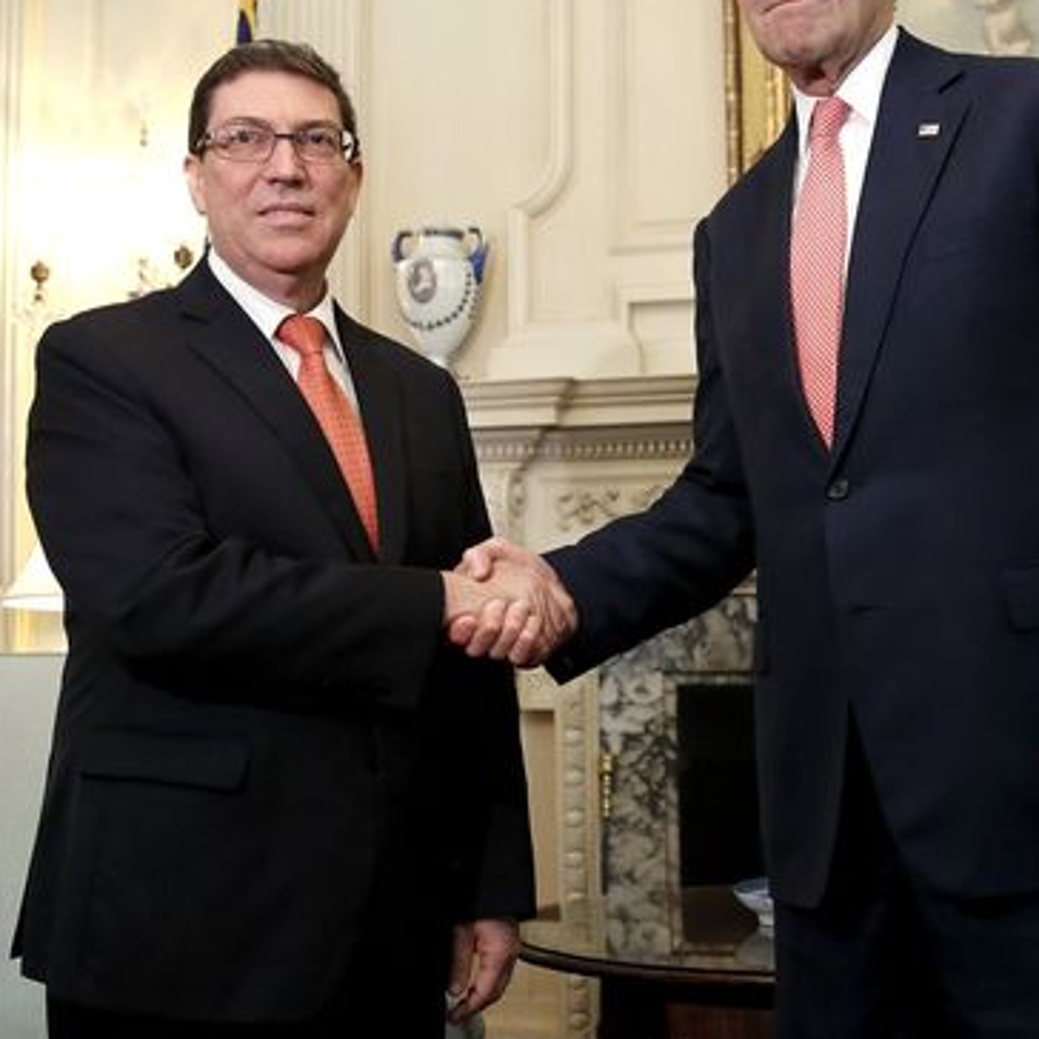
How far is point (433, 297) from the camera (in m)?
4.13
